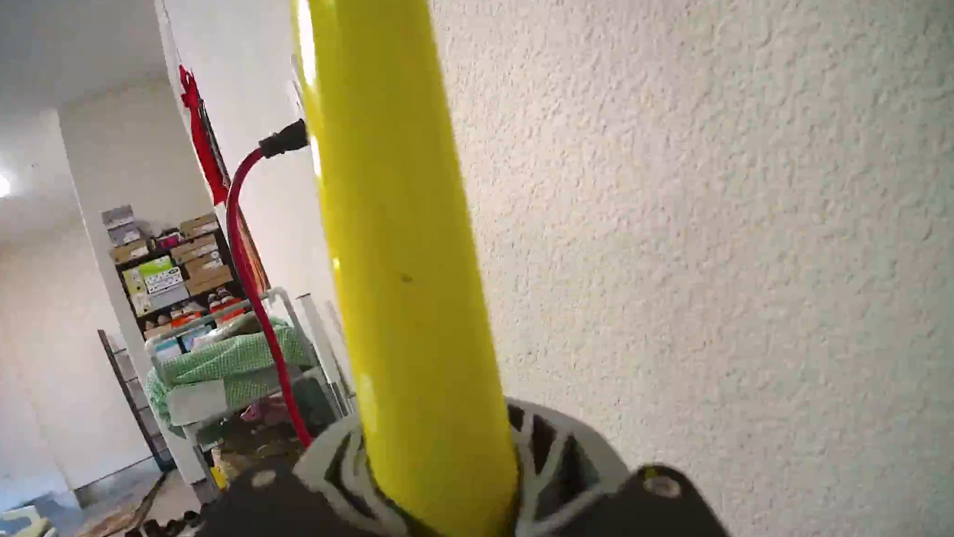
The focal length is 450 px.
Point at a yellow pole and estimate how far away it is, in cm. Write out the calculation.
Pixel: (378, 120)
Edges: (323, 214), (462, 187)
Apparent size = √((462 - 323)² + (214 - 187)²) = 142 px
Actual size ≈ 2.4 cm
Distance from the camera = focal length × actual size / apparent size = 450 × 2.4 / 142 = 7.6 cm
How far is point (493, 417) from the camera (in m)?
0.079
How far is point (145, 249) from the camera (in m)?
2.754
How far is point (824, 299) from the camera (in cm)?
13.0
